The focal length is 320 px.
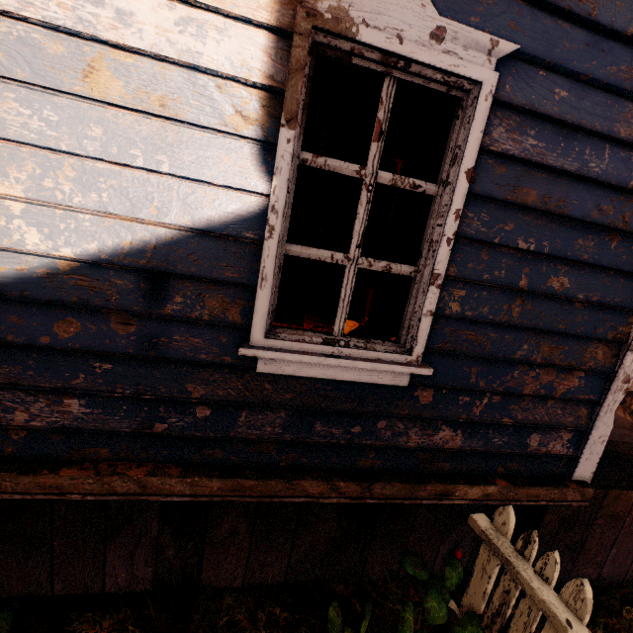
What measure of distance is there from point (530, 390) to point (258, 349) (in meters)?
1.73

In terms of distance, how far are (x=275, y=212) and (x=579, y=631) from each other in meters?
2.37

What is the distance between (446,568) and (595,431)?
4.65 feet

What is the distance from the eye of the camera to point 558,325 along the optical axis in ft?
6.29

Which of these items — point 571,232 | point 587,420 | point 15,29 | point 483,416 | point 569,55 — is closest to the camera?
point 15,29

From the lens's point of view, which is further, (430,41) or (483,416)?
(483,416)

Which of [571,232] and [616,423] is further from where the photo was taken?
[616,423]

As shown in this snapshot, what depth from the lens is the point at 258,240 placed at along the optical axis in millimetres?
1492

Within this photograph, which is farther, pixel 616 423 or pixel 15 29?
pixel 616 423

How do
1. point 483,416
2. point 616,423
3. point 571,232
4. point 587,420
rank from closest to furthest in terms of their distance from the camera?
point 571,232
point 483,416
point 587,420
point 616,423

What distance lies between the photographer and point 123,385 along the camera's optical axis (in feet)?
5.12

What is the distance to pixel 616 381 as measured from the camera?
2.08m

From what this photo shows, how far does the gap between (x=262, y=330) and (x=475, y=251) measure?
1211 mm

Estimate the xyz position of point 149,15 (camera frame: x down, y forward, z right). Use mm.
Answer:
(-1166, 1226, -645)

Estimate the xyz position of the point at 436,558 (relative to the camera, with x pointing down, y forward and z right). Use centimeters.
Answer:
(185, 242, 92)

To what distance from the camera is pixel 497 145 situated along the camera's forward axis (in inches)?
62.0

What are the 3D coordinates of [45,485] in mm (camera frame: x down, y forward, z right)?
(810, 1520, -1303)

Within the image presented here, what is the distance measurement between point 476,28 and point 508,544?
8.84ft

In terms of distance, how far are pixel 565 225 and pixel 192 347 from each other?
2124 mm

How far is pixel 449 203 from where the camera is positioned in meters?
1.59

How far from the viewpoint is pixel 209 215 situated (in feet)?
4.71

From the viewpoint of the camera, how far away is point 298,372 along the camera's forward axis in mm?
1646

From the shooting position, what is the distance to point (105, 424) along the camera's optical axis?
1594 mm
